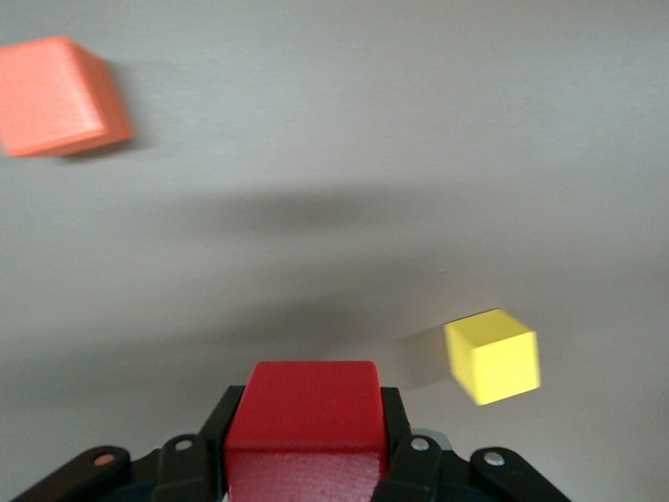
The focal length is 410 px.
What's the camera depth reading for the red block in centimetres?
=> ~13.7 centimeters
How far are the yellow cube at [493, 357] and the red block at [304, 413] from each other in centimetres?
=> ~21.0 centimeters
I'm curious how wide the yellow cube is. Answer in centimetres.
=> ~7.5 centimeters
